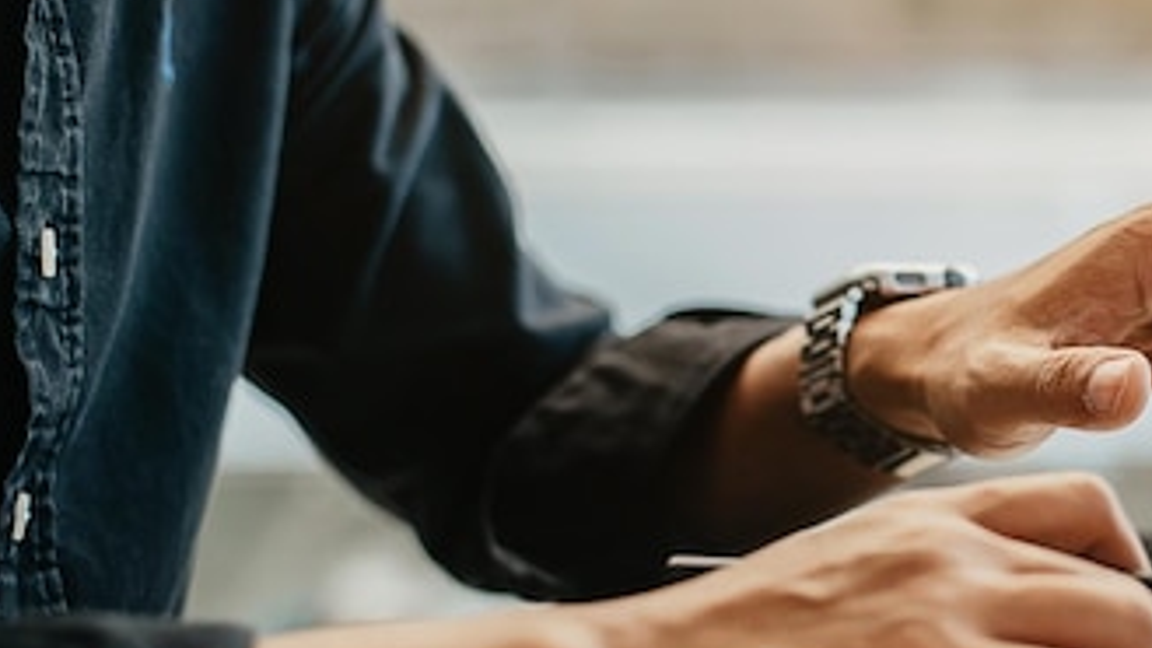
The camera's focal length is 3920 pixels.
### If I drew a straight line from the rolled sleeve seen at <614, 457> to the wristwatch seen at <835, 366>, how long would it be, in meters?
~0.08 metres

